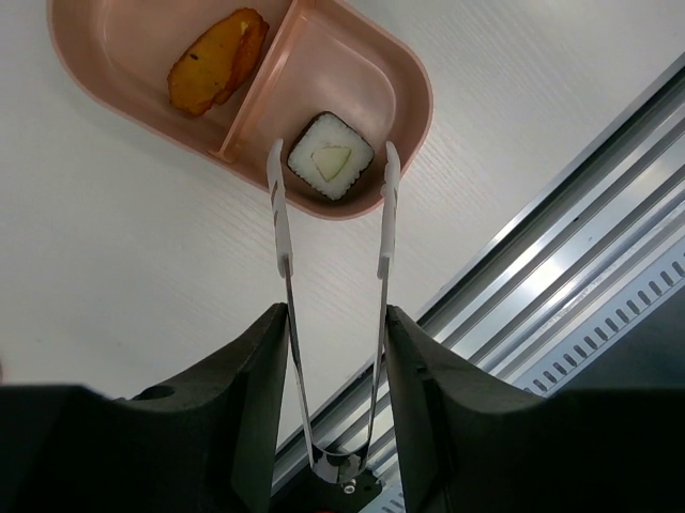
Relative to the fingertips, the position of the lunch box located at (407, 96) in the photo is higher.
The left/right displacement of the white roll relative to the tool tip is 7 mm left.
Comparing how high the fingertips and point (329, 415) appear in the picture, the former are higher.
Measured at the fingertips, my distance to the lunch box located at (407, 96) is 156 mm.
